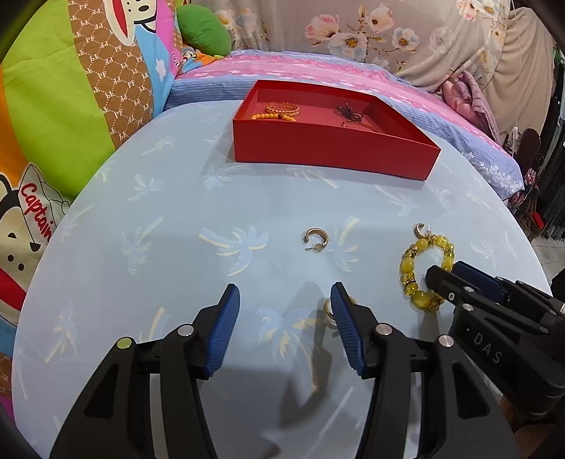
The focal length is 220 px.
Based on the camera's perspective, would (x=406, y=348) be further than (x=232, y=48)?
No

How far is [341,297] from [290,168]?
0.156m

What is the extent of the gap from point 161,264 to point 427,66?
147.7 centimetres

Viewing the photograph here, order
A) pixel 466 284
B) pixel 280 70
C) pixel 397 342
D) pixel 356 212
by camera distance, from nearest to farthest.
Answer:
1. pixel 397 342
2. pixel 466 284
3. pixel 356 212
4. pixel 280 70

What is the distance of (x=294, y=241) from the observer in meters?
0.162

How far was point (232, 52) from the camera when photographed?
824 millimetres

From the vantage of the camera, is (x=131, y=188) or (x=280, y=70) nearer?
(x=131, y=188)

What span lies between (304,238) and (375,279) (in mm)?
61

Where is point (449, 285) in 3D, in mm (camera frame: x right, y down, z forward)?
(112, 38, 114)

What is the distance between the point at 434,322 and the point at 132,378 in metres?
0.178

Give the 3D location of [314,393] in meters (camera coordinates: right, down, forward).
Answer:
(0.017, 0.088, 0.094)

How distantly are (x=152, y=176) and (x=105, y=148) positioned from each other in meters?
0.139

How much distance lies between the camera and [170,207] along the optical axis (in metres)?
0.175

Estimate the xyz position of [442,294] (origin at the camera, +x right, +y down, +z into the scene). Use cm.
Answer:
(11.0, 4.5, 11.8)

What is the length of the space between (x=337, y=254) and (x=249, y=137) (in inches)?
5.47

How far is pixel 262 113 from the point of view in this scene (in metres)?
0.335

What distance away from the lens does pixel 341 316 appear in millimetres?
97

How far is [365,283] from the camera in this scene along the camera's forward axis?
0.468 ft

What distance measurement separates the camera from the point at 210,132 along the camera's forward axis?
277 millimetres

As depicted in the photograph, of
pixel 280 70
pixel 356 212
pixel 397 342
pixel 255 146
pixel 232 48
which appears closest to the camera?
pixel 397 342

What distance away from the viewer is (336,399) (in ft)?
0.301

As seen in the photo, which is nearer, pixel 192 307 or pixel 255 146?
pixel 192 307

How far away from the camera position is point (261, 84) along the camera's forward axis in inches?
13.84
